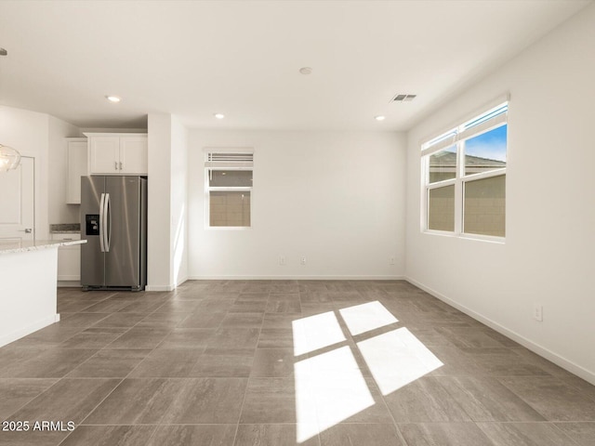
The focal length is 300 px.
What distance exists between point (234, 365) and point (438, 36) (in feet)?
10.5

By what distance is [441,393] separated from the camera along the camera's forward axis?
1952 millimetres

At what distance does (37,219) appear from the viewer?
4.62 metres

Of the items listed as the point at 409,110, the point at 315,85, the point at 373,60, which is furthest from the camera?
the point at 409,110

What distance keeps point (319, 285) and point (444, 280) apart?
1.94 m

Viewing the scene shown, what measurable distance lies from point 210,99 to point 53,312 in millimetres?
3113

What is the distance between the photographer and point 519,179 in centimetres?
279

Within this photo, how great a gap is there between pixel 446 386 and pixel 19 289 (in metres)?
3.79

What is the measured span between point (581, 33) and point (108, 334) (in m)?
4.75

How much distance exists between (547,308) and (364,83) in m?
2.84

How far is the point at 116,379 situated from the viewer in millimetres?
2104

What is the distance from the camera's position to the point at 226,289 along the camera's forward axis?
4781 mm

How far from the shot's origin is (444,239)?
4129mm

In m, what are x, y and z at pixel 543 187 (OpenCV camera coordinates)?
(2.07, -0.30, 2.52)

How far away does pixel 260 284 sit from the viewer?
5.12 meters

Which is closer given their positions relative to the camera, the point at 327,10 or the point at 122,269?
the point at 327,10

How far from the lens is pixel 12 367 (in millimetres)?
2270

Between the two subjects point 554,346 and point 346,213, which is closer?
point 554,346

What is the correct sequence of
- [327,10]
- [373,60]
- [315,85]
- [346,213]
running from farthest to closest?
[346,213]
[315,85]
[373,60]
[327,10]

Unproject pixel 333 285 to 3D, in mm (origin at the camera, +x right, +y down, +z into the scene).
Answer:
(611, 1071, 5094)

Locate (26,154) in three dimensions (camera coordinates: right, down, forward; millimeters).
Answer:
(-4085, -1030, 4500)

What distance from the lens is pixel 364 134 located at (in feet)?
18.2

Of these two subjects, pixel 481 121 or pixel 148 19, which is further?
pixel 481 121
